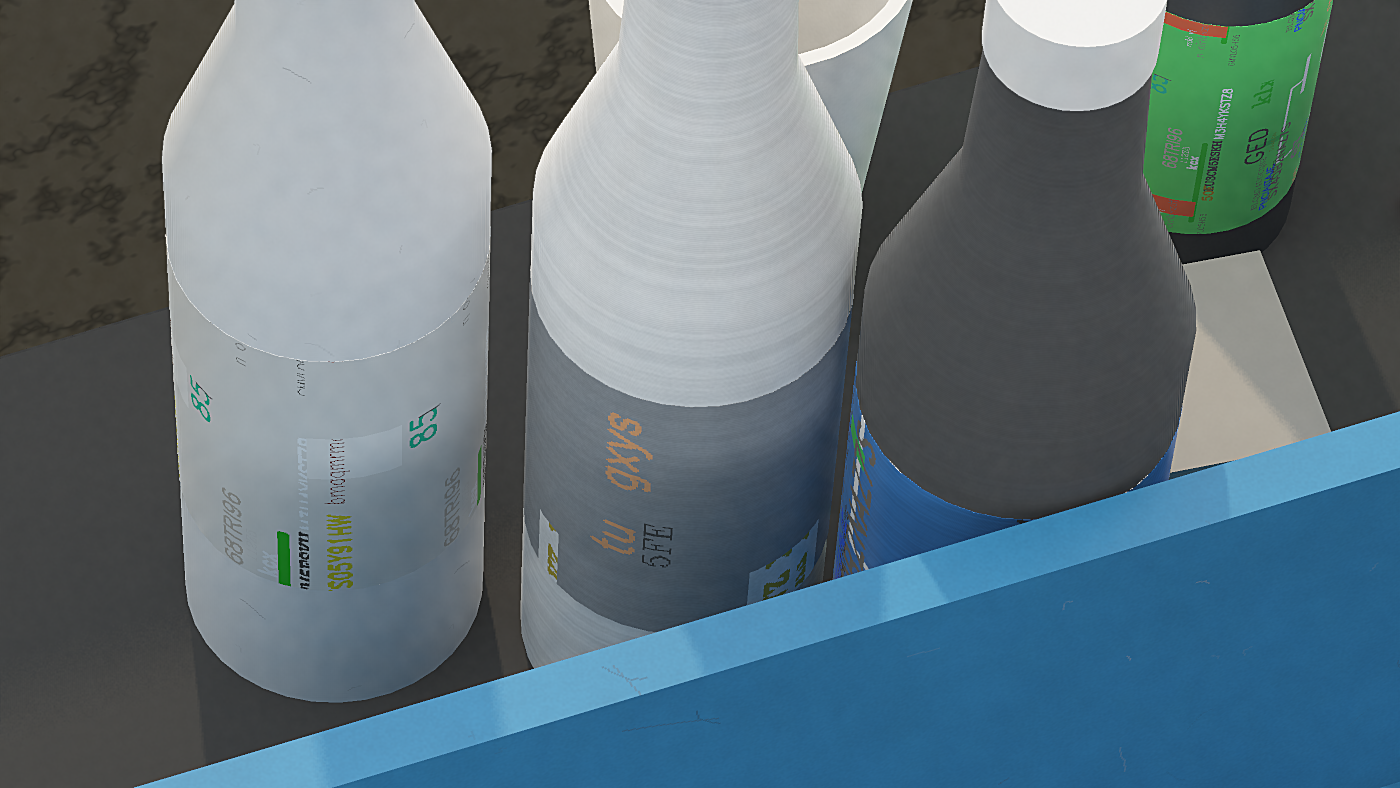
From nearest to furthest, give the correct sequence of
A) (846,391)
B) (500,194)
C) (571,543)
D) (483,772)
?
(483,772), (571,543), (846,391), (500,194)

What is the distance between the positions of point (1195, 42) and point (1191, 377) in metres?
0.068

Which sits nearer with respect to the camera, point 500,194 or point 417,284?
point 417,284

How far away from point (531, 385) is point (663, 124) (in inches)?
3.61

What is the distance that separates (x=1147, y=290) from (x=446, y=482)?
159mm

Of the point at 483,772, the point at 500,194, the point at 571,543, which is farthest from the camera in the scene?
the point at 500,194

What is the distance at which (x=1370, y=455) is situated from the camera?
1.036m

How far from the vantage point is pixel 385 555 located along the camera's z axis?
1.099 meters

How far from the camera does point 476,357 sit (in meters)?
1.076

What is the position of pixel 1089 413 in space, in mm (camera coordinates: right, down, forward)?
(69, 3, 1010)

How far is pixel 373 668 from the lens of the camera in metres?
1.130

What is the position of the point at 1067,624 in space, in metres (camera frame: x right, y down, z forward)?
(0.066, 0.042, 1.035)

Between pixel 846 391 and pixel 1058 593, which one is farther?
pixel 846 391

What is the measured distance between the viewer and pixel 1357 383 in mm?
1194

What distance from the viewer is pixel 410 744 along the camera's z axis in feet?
3.252

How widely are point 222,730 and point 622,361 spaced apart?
14.5cm

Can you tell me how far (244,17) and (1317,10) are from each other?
0.254m

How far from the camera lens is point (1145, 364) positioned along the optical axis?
1011 mm

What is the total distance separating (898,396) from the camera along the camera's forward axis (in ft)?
3.348

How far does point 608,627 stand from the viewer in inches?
43.57

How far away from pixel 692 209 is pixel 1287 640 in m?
0.149

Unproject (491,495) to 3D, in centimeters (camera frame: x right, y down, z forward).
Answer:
(-4.3, 2.1, 116.9)
